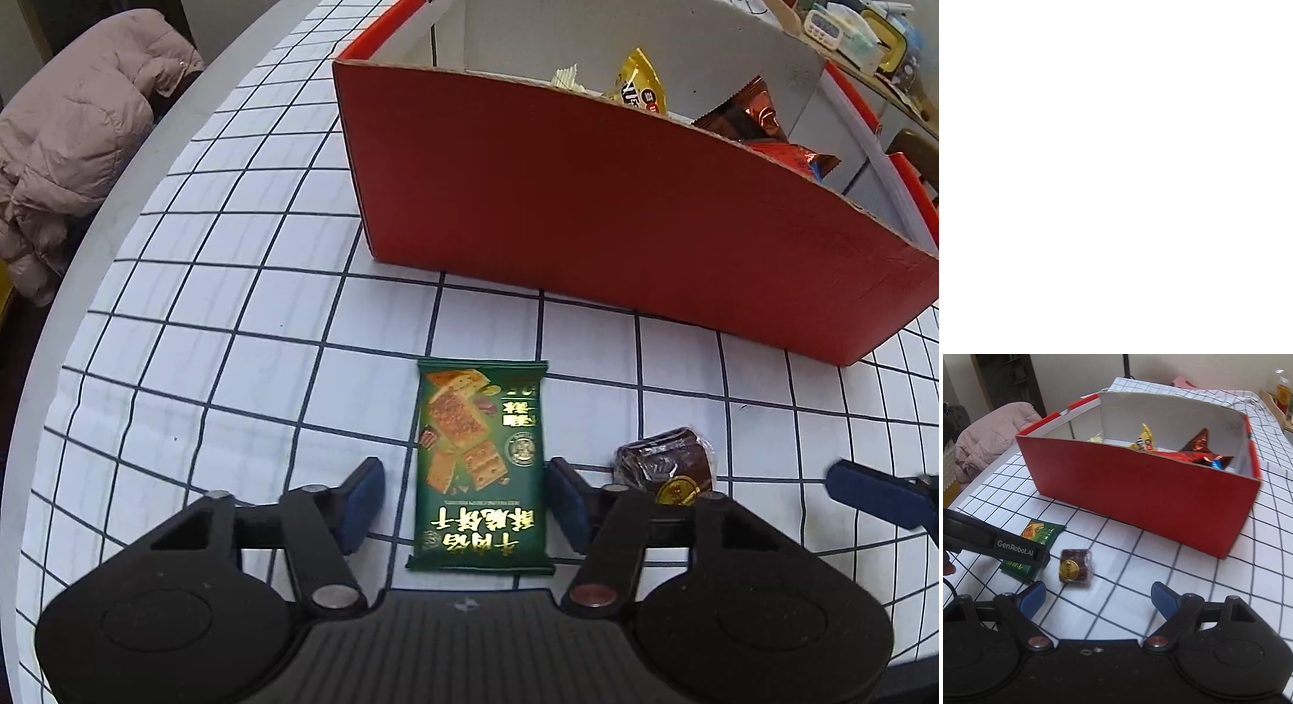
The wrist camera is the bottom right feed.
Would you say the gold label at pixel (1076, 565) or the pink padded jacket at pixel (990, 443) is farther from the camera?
The pink padded jacket
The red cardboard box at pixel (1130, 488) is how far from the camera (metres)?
Around 0.191 metres
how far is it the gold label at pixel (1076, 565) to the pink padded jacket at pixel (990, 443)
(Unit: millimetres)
Around 935 millimetres
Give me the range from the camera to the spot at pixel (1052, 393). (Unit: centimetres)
Around 99.3 centimetres
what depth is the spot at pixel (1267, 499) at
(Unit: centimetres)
Around 25.6 centimetres
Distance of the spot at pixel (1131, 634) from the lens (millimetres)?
Around 161 millimetres
